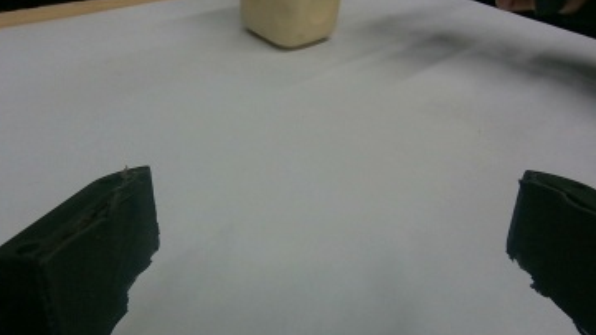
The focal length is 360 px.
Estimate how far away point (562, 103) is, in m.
0.337
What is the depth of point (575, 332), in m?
0.168
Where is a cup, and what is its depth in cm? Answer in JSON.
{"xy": [291, 4], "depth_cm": 32.3}
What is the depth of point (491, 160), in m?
0.259
